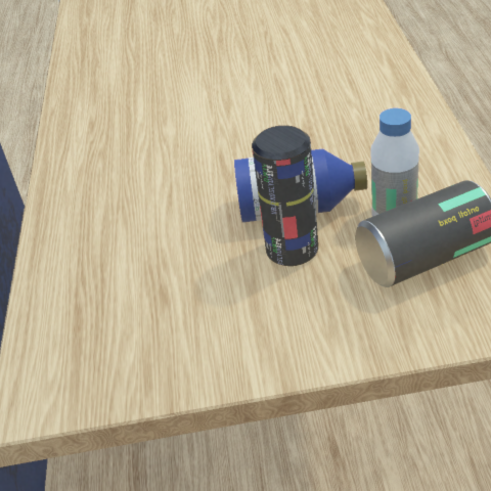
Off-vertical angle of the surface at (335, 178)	29°
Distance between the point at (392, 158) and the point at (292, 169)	11 cm
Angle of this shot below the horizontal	40°
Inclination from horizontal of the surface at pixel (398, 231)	25°
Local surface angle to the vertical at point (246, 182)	50°
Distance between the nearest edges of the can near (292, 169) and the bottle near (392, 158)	7 cm
